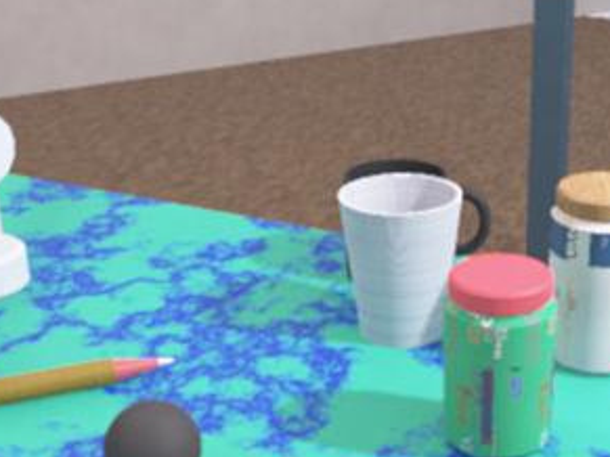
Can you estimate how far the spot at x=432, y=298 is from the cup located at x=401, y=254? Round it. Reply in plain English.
About 0.05 metres.

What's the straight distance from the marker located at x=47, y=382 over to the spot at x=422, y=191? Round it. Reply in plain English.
0.30 metres

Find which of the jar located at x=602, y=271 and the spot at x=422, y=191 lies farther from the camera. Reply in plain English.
The spot at x=422, y=191, by depth.

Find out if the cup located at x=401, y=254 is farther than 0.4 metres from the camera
Yes.

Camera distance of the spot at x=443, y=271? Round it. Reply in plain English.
0.81 metres or so.

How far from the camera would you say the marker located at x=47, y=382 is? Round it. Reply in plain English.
0.78 metres, roughly.

